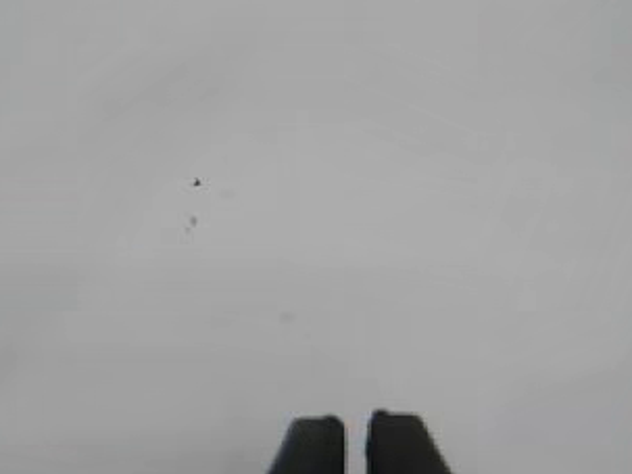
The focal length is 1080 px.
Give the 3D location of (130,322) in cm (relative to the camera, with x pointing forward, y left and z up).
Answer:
(37.7, 6.4, -3.0)

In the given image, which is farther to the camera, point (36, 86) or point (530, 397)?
point (36, 86)

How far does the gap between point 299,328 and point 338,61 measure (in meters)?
0.13

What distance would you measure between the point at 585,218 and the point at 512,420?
0.292ft

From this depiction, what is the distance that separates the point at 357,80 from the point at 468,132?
5.2 centimetres

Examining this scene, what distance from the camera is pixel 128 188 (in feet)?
1.35

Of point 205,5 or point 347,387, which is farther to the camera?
point 205,5

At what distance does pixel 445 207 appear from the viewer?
0.40 meters

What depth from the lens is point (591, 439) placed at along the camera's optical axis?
34.4cm

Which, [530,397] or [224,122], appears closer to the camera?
[530,397]

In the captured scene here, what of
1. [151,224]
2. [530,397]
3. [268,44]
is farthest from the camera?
[268,44]

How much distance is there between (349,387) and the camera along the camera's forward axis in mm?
358

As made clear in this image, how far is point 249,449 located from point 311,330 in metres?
0.05

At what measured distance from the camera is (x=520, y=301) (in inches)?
14.78

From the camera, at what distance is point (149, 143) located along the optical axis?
42.5cm

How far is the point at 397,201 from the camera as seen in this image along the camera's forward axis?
404 mm

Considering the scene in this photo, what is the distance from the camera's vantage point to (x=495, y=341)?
0.37 m

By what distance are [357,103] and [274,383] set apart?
12.9cm

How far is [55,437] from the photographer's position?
35.3cm

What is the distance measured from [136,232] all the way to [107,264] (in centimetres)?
1.6

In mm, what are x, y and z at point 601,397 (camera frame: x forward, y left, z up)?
(352, -94, -53)

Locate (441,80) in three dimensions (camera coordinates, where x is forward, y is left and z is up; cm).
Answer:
(43.9, -5.1, 6.4)

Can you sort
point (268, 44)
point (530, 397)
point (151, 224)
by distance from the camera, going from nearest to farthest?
point (530, 397), point (151, 224), point (268, 44)
